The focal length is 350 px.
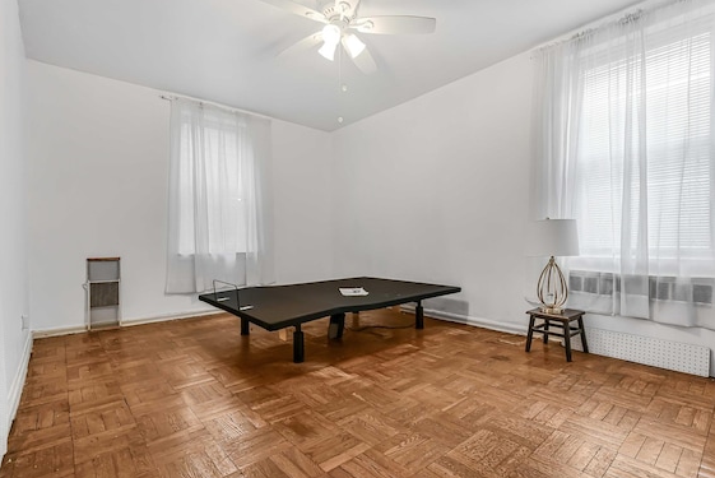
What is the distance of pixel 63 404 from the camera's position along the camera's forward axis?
6.58 feet

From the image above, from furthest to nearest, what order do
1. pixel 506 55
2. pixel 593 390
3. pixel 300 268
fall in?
1. pixel 300 268
2. pixel 506 55
3. pixel 593 390

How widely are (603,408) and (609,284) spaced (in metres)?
1.15

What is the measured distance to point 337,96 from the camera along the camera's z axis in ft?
14.0

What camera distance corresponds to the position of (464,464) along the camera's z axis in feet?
4.45

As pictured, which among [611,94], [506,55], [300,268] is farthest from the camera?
[300,268]

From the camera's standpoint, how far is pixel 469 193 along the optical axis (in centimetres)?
368

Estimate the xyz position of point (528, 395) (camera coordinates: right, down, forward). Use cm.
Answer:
(100, 92, 196)

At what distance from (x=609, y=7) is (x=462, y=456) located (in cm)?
323

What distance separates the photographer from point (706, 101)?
2.17 meters

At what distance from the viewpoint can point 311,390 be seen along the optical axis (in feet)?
6.87

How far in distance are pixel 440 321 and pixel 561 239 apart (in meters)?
1.69

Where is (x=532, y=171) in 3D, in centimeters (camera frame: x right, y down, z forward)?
(158, -61, 308)

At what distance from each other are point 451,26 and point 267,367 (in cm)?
301

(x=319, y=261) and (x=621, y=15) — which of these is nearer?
(x=621, y=15)

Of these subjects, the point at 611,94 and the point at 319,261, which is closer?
the point at 611,94

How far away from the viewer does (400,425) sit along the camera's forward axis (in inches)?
65.8

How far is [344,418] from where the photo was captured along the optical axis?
1.75m

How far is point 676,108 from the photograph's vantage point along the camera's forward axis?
7.48 ft

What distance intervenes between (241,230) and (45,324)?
2.07 meters

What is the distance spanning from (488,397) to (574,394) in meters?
0.52

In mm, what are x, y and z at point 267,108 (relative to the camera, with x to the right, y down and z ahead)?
(-1177, -1701, 4673)

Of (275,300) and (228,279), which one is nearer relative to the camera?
(275,300)
